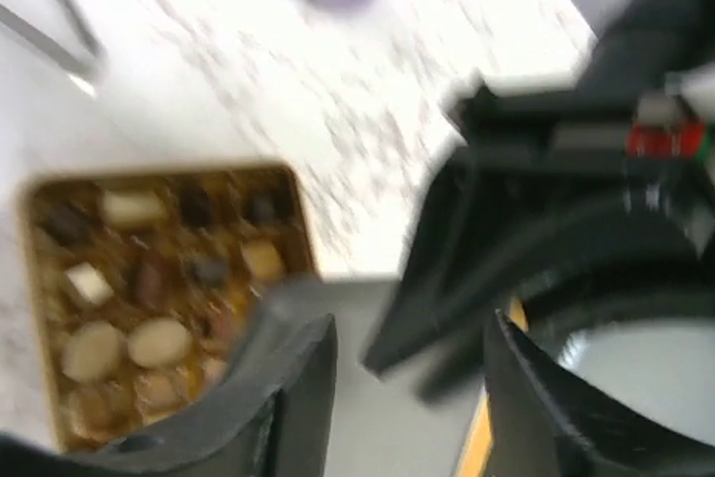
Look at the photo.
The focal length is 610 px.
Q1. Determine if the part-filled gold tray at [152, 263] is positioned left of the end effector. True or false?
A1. true

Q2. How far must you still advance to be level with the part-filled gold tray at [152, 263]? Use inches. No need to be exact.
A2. about 7 in

